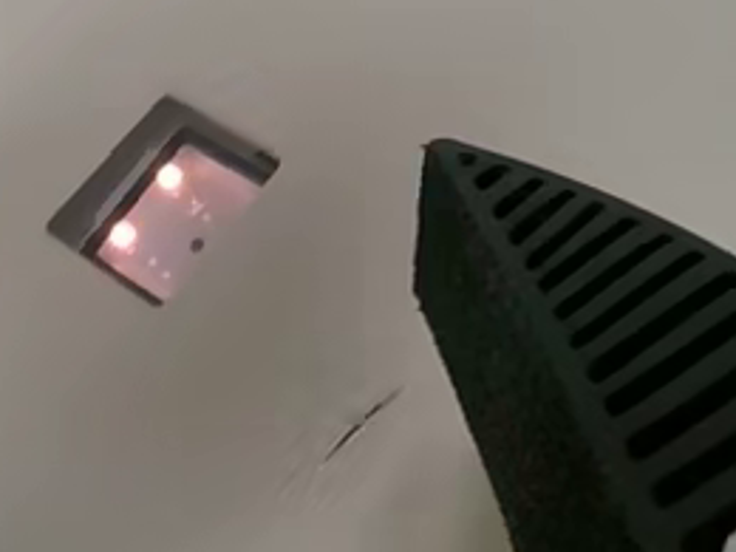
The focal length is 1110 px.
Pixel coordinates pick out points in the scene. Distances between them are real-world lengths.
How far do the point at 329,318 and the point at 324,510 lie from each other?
5.6 centimetres

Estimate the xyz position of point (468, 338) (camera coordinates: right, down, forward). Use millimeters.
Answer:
(10, 6, 123)

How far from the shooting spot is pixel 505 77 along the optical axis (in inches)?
14.17

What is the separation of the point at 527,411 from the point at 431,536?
0.20 metres

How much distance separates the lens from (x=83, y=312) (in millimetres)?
330

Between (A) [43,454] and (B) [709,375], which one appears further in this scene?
(A) [43,454]

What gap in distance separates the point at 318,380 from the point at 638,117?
128mm

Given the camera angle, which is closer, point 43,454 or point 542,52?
point 43,454

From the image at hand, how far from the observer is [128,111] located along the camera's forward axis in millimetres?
365

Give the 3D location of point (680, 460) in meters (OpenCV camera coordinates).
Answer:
(0.023, 0.014, 0.090)

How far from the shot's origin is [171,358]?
322mm

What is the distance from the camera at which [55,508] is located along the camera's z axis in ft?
0.99

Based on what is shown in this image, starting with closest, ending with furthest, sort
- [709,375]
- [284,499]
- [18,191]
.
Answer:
[709,375] → [284,499] → [18,191]

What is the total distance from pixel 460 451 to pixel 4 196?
6.57 inches

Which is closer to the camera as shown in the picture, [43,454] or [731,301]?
[731,301]

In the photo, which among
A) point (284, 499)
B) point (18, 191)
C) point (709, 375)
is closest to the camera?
point (709, 375)

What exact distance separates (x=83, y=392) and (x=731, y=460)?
0.830ft

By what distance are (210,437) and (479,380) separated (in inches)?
7.92

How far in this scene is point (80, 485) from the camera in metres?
0.30

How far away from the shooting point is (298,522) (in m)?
0.30

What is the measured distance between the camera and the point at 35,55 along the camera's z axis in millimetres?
381

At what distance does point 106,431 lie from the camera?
31.2 centimetres

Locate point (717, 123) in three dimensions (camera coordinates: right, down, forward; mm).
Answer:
(103, -46, 347)
